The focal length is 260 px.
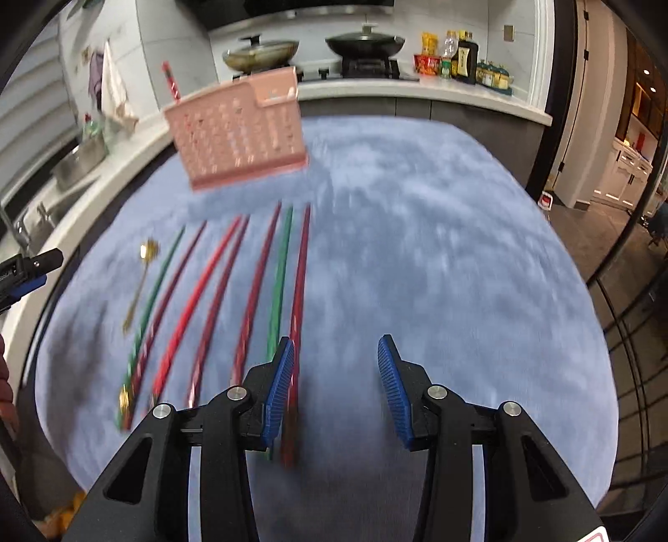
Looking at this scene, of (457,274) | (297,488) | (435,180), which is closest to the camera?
(297,488)

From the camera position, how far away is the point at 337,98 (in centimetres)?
66.2

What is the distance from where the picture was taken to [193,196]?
32.9cm

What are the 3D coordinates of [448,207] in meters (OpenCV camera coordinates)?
(0.119, -0.077, 0.246)

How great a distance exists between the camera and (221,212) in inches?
11.22

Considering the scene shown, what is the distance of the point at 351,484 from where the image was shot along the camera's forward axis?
0.114m

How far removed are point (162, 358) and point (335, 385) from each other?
0.475 feet

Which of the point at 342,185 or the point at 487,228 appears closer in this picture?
the point at 487,228

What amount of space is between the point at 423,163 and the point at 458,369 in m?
0.271

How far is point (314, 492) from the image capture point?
112 millimetres

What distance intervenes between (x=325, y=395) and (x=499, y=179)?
0.344 m

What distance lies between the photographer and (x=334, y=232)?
23.8 centimetres

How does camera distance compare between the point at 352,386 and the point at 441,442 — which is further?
the point at 352,386

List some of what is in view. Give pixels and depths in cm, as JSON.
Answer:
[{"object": "blue desk", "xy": [439, 250], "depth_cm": 21.3}]

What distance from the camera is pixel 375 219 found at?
0.244 meters

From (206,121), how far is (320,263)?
25.0 cm

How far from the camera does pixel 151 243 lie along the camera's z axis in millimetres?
247

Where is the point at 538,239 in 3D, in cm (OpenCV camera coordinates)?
(21.7, -4.4, 21.2)
